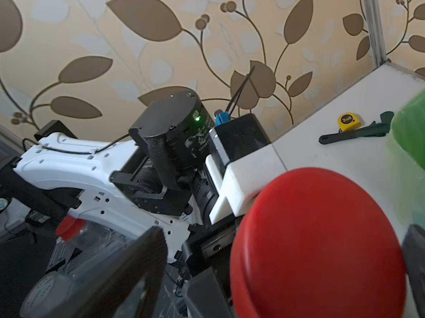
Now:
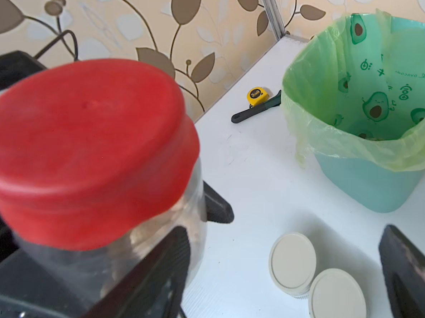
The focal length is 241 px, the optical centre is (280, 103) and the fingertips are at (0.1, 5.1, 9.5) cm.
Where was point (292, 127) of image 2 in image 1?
[396, 176]
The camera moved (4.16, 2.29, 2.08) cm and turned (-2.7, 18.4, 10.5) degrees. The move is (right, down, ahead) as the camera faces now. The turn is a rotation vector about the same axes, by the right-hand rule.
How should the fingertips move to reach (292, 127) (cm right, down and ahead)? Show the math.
Match in image 1: (396, 176)
Lens distortion: small
With the camera's turn undone = (396, 176) rotated by (2.7, -18.4, -10.5) degrees = (319, 144)
Parallax in x = 319 - 292 = 27 px
Pixels from centre = 319 - 280 = 39 px
Depth = (focal length * move right - pixels from centre * move ahead) / parallax = (241 * 4.16 - 39 * 2.08) / 27 = (1002.56 - 81.12) / 27 = 921.44 / 27 = 34.1 cm
Right of the camera ≈ 1.7 cm
Down from the camera ≈ 3.1 cm
From the fingertips = (right, down, depth) - fingertips = (1.7, 3.1, 34.1) - (0.1, 5.1, 9.5) = (1.6, -2.0, 24.6) cm
Would the fingertips close on that exact spot? no
